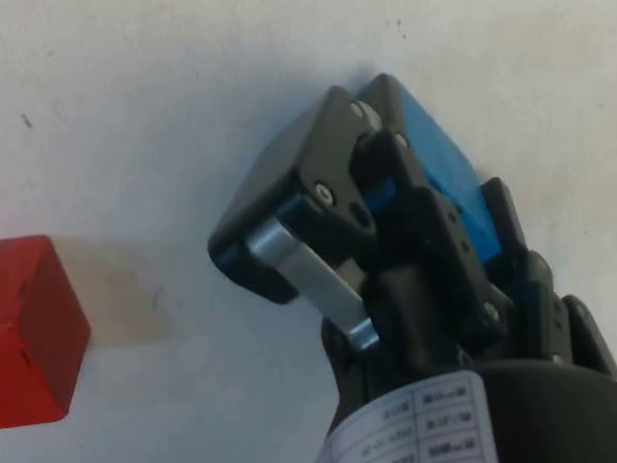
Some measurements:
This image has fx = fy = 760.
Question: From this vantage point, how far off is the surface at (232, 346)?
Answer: 0.325 meters or so.

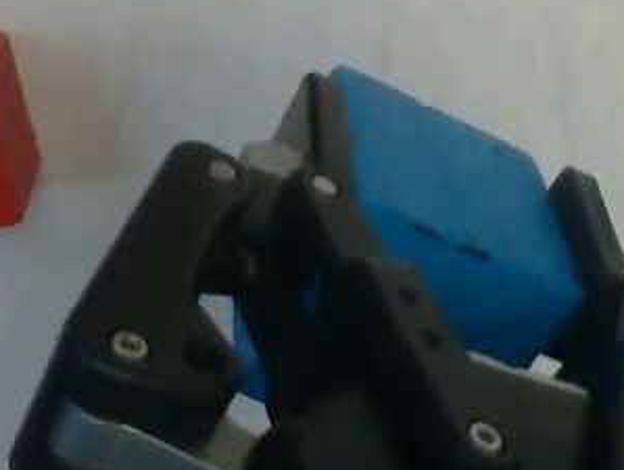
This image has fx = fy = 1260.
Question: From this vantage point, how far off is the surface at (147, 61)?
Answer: 0.452 meters or so.

